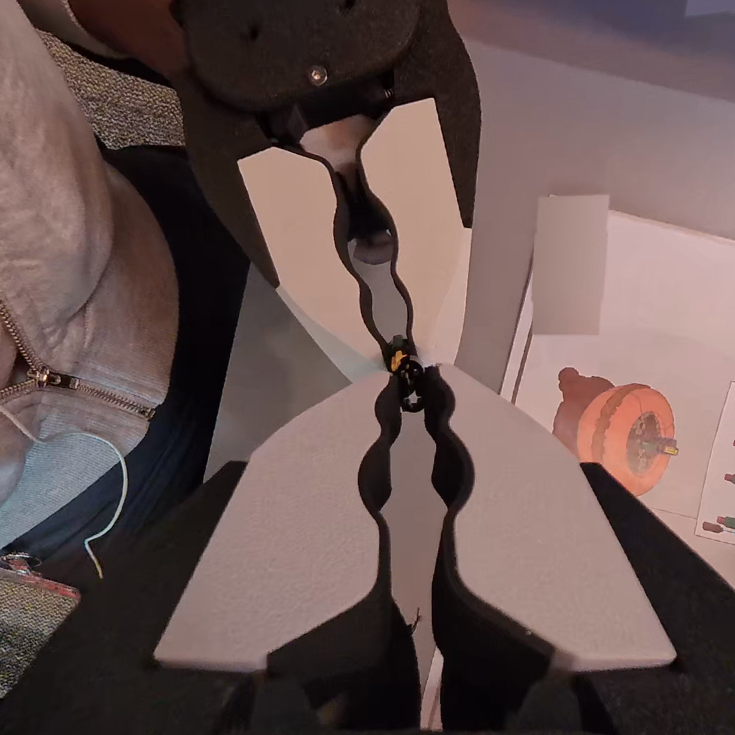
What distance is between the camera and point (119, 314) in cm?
32.9

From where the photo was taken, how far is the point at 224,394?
0.29m

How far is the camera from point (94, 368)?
12.27 inches

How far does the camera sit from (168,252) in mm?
386

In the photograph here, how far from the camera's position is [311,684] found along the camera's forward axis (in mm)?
65

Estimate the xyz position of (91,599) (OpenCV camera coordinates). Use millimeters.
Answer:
(-36, 32, 72)

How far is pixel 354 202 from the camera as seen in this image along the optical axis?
203mm

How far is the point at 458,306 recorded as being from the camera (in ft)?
0.55

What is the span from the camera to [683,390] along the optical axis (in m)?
0.26

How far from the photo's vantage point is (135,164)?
0.45m

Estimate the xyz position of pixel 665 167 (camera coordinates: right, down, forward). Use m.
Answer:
(0.153, -0.099, 0.260)
